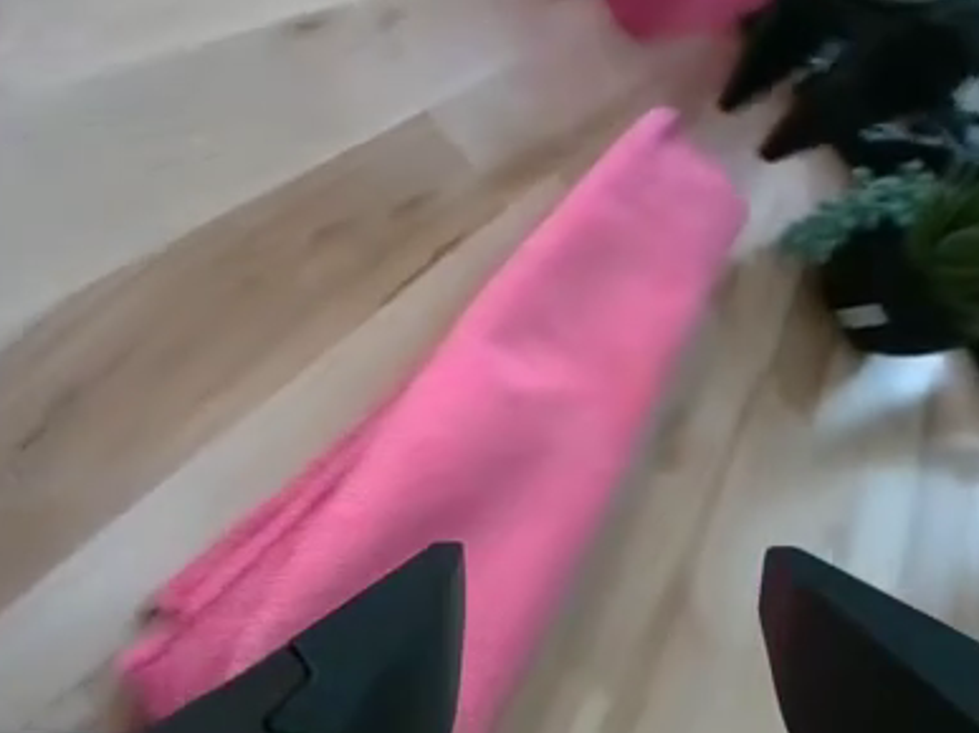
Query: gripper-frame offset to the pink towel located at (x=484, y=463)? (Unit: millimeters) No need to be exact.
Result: Left 30 mm, down 28 mm, forward 119 mm.
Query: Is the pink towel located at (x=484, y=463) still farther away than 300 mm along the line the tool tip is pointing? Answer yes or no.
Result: No.
